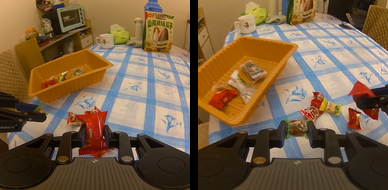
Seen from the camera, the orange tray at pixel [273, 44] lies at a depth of 35.8 cm.
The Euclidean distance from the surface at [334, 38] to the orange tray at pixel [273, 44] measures 32.6 cm.
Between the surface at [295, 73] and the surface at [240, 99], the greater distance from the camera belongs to the surface at [295, 73].
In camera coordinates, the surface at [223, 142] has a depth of 7.5 cm.
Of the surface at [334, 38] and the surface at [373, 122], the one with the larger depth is the surface at [334, 38].
